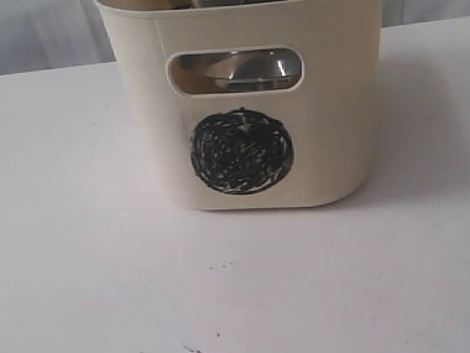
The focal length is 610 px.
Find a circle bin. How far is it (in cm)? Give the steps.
Location: (285, 140)
Opposite edges: (132, 100), (374, 100)
Apparent span = 374 - 132 = 242 px
Physical span ≈ 15.4 cm
Depth = focal length · physical span / apparent span = 610 · 15.4 / 242 = 38.8 cm
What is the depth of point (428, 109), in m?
0.519
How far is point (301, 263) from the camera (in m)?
0.382
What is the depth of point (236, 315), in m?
0.351
